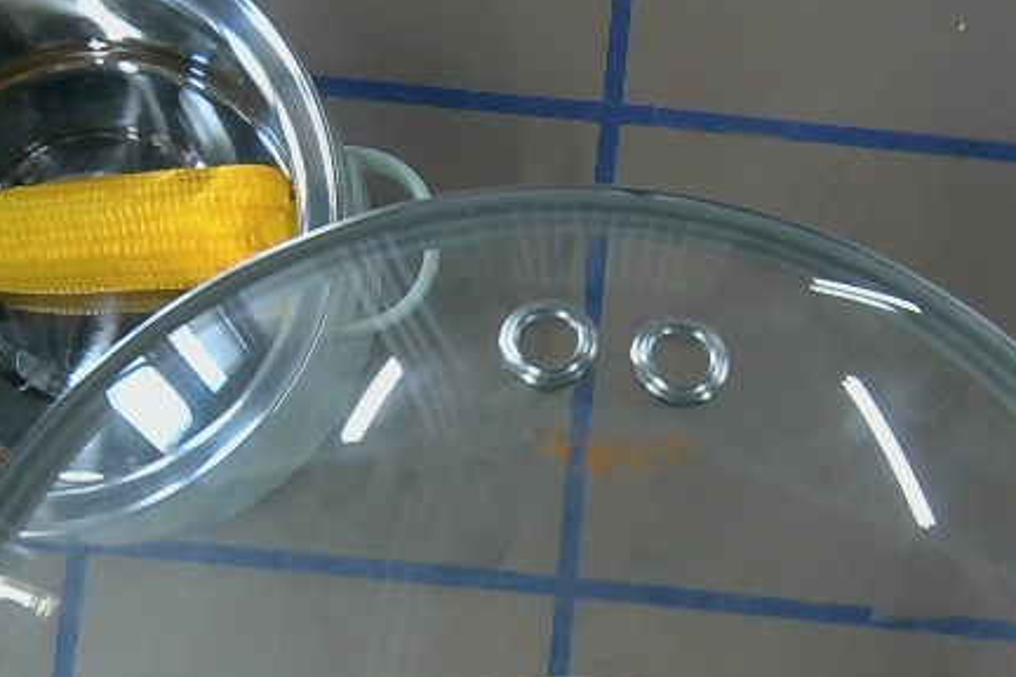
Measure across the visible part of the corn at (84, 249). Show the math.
Real span ~ 5.7 cm
Opposite edges: (79, 179), (89, 308)
Span in the image = sqrt((89 - 79)**2 + (308 - 179)**2) = 129 px
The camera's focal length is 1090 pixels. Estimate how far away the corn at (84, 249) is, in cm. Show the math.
Distance from the camera = focal length * real span / span in the image = 1090 * 5.7 / 129 = 48.2 cm
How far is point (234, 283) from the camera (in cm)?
21.9
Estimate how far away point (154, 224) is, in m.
0.44
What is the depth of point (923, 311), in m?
0.22
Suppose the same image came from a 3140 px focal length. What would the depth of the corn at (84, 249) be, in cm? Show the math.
Distance from the camera = focal length * real span / span in the image = 3140 * 5.7 / 129 = 138.7 cm
